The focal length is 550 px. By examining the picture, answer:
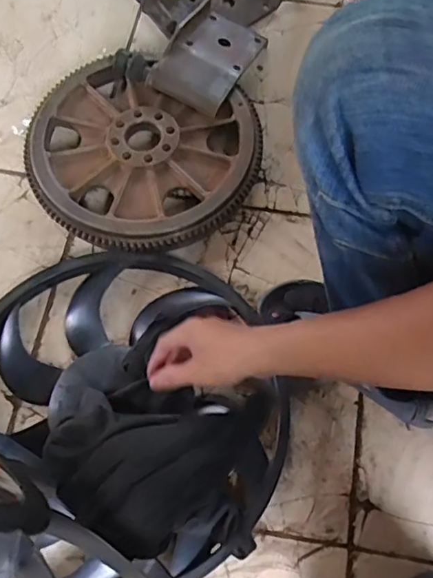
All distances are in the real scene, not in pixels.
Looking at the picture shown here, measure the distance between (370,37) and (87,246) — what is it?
516 millimetres

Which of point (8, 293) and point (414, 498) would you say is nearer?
point (414, 498)

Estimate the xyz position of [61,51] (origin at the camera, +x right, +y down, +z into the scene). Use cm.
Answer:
(-24.0, -36.9, 85.5)

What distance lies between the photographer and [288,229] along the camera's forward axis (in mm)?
746

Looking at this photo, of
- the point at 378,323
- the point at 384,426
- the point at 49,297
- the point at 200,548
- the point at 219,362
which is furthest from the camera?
the point at 49,297

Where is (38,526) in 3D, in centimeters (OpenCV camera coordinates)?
(-12.1, 16.1, 37.6)

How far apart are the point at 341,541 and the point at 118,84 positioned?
0.694m

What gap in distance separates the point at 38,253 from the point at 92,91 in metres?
0.243

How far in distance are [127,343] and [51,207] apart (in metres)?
0.203

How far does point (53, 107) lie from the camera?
0.762 metres

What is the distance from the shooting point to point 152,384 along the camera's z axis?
0.541 m

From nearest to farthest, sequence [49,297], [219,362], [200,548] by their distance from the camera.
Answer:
1. [219,362]
2. [200,548]
3. [49,297]

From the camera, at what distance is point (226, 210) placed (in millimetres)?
722

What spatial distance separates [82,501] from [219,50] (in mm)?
630

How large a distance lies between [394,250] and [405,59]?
13.0 centimetres

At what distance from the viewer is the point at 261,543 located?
23.64 inches

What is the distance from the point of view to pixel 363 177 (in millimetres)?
327

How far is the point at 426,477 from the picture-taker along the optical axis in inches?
24.60

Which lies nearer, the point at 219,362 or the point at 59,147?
the point at 219,362

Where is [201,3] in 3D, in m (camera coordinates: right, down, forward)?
(-0.023, -0.432, 0.831)

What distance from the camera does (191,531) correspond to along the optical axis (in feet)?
1.883

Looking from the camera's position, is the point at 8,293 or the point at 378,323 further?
the point at 8,293

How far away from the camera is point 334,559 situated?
0.592m
